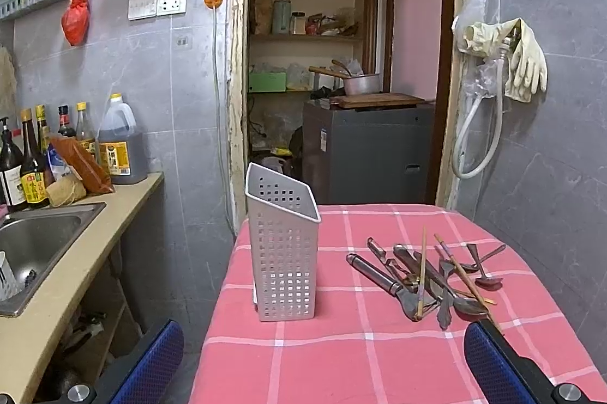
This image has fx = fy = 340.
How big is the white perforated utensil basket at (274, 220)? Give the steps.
Actual size ≈ 18.7 cm
Edges: (280, 173), (291, 319)
Size in pixels = sqrt((291 - 280)^2 + (319 - 173)^2) = 146 px
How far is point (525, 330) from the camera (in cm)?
36.9
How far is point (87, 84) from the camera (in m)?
0.735
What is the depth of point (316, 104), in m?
1.554
